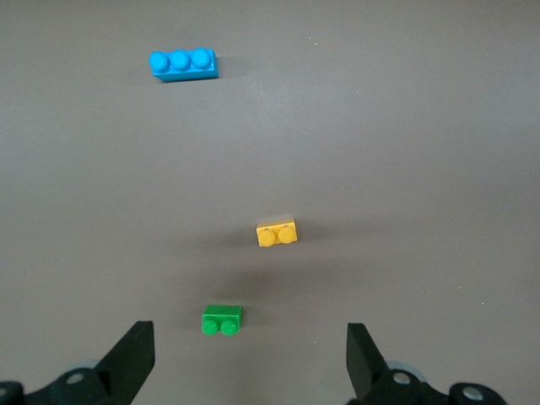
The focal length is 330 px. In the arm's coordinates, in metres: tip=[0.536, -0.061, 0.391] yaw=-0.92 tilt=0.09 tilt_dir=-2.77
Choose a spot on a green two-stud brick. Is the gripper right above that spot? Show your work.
Green two-stud brick: at (221, 321)
Spot straight below the gripper: (272, 202)
Offset right in the picture ≈ -0.088 m
Offset up in the picture ≈ -0.192 m
Picture right, in the arm's axes = (cos(yaw), sin(yaw)) = (cos(-0.92), sin(-0.92)) = (0.606, -0.796)
Picture up, in the arm's axes = (-sin(yaw), cos(yaw)) = (0.796, 0.606)
Move = offset right * picture right + offset up * picture up = -0.088 * (0.606, -0.796) + (-0.192) * (0.796, 0.606) = (-0.206, -0.046) m
Target = tip + move = (0.536, -0.061) + (-0.206, -0.046) = (0.330, -0.107) m
Distance to move = sqrt((-0.206)^2 + (-0.046)^2) = 0.211 m
Lined up (within 0.02 m)? 0.211 >= 0.02, so no
